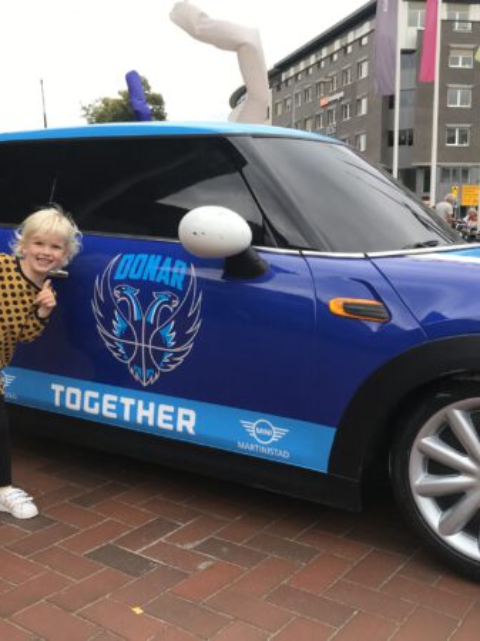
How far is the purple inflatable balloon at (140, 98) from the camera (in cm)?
573.0
